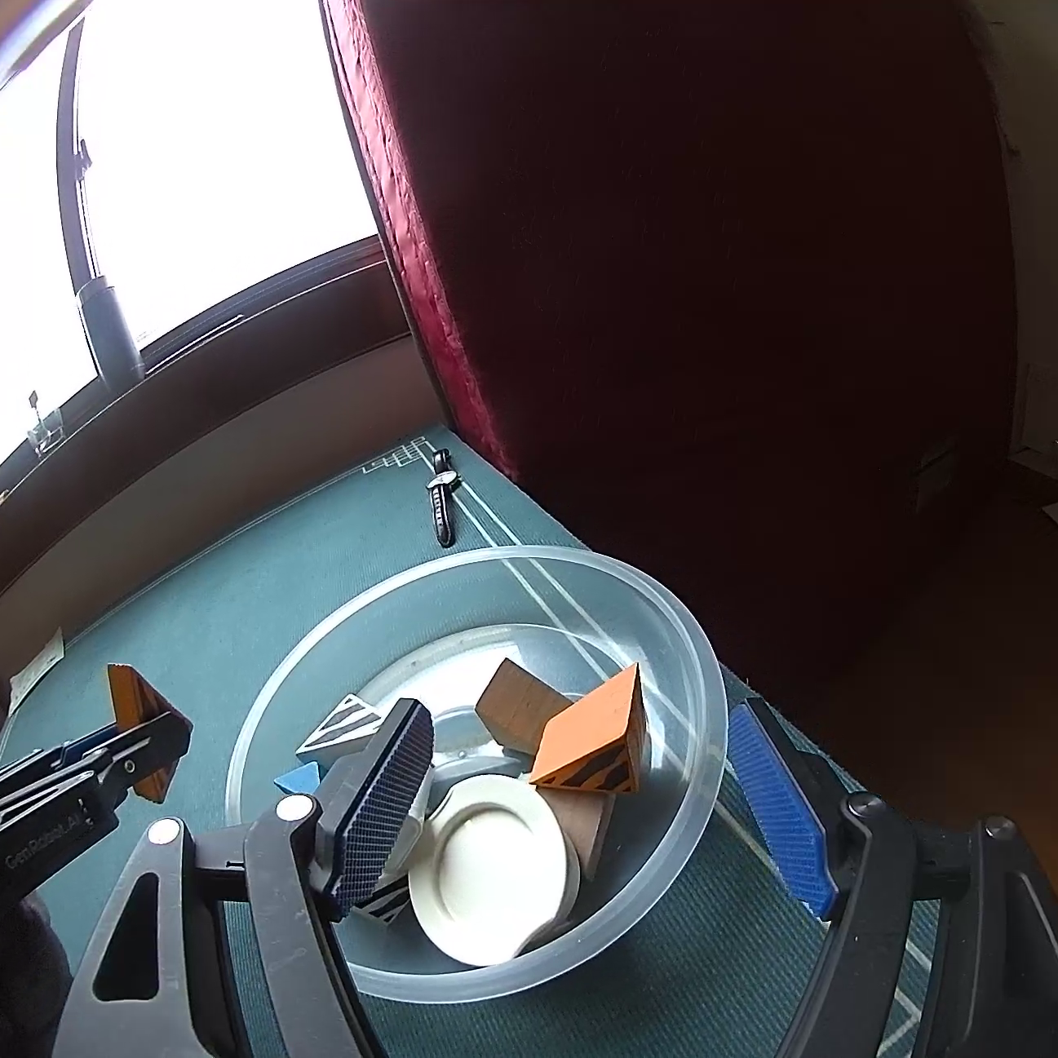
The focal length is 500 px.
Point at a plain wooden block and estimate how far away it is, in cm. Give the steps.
Position in the image: (515, 706)
Edges: (498, 741), (538, 679)
Span in pixels = sqrt((538 - 498)^2 + (741 - 679)^2) = 74 px
Actual span: about 3.2 cm
Depth = focal length * actual span / span in pixels = 500 * 3.2 / 74 = 21.6 cm
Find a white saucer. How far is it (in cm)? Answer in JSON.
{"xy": [492, 865], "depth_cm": 14.1}
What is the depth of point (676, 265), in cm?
42.8
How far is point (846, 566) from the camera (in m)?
0.78
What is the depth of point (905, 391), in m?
0.70
